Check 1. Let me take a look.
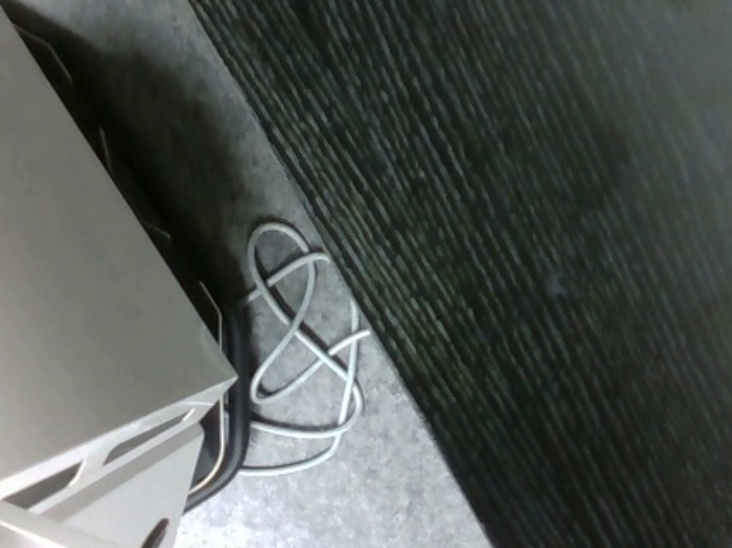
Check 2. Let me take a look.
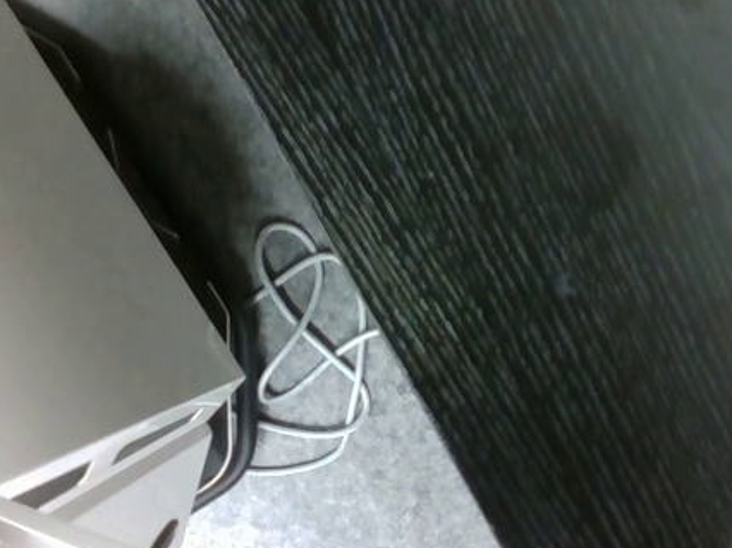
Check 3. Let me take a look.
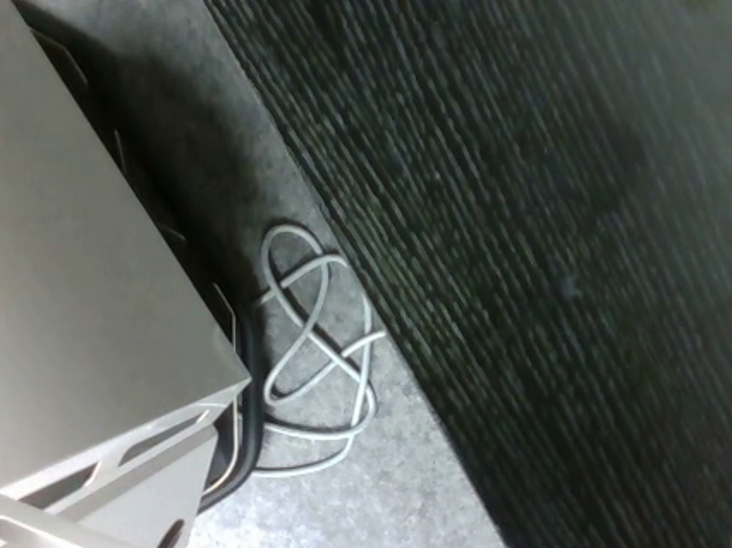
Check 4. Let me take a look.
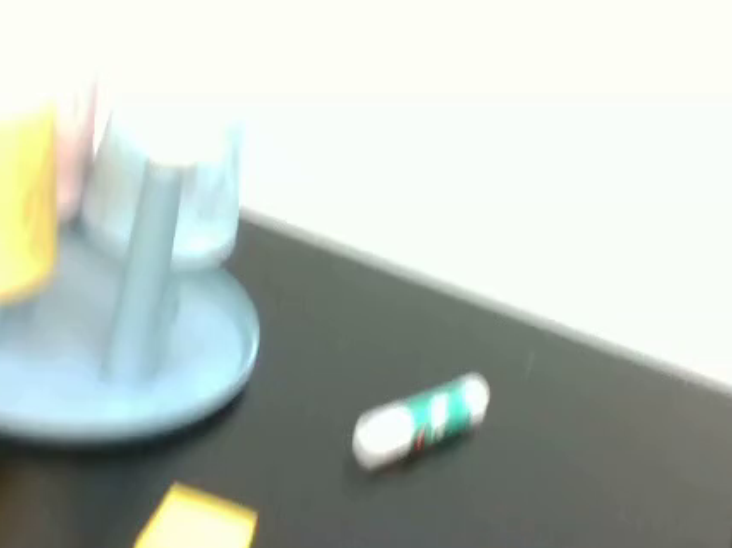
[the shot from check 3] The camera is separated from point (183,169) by 133.2 cm.
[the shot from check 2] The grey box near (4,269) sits 79.2 cm from the camera.
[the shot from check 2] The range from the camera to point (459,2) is 37.9 cm.
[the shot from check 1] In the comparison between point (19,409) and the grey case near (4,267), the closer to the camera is point (19,409).
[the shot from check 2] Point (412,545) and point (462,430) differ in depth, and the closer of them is point (462,430).
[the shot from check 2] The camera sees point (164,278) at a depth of 106.0 cm.
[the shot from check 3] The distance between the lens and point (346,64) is 37.8 cm.
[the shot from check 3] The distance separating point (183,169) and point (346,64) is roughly 98.2 cm.
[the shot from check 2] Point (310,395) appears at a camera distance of 139.8 cm.
